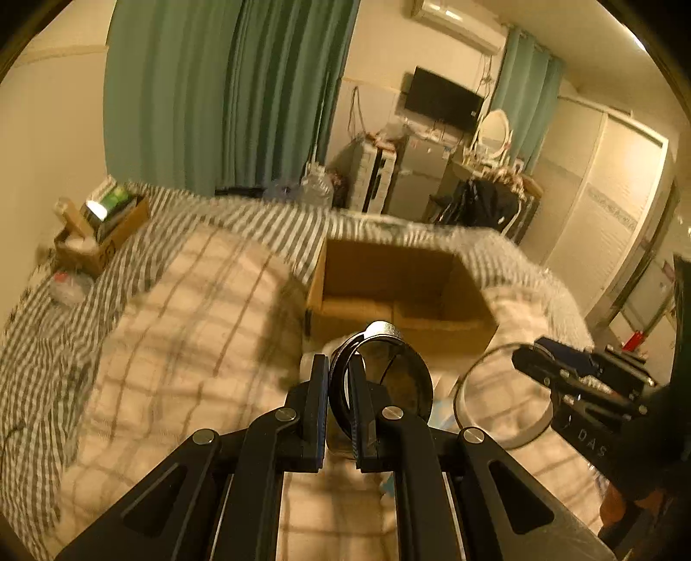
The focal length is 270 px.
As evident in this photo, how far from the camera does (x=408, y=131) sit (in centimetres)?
178.5

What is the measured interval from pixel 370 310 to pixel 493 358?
0.211 m

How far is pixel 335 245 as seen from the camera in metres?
0.407

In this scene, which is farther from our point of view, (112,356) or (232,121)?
(232,121)

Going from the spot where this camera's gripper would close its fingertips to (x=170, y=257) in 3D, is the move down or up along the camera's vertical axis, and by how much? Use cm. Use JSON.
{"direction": "up", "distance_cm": 8.8}

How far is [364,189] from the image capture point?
6.295ft

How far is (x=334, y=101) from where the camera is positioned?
176.9 cm

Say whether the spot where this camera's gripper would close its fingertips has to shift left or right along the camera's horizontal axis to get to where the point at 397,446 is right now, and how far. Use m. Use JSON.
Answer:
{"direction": "right", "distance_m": 0.017}

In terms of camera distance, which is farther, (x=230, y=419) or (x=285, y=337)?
(x=285, y=337)

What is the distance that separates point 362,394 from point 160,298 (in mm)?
286

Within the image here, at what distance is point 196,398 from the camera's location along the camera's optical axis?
0.199 m

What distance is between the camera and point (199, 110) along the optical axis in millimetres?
1220

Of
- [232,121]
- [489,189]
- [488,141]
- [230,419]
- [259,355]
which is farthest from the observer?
[488,141]

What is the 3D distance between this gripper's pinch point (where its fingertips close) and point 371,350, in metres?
0.022

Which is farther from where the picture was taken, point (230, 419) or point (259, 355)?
point (259, 355)

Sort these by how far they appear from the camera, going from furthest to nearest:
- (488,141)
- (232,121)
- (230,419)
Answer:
(488,141) → (232,121) → (230,419)

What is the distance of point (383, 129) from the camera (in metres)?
1.924

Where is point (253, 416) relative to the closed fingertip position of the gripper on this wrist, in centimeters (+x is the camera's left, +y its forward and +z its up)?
(6.9, 7.2, -6.8)

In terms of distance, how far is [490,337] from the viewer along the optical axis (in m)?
0.265

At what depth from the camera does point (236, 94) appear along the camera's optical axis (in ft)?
5.244

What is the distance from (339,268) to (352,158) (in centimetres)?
204.8

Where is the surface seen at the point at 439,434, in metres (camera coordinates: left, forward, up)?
(-0.032, 0.069, -0.043)

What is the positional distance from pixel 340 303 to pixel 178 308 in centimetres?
25.4

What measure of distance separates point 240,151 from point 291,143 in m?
0.458

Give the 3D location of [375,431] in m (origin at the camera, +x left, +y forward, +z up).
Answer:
(-0.012, 0.071, -0.040)

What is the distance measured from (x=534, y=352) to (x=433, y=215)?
169.7 centimetres

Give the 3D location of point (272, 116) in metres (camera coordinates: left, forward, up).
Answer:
(0.521, 1.812, 1.500)
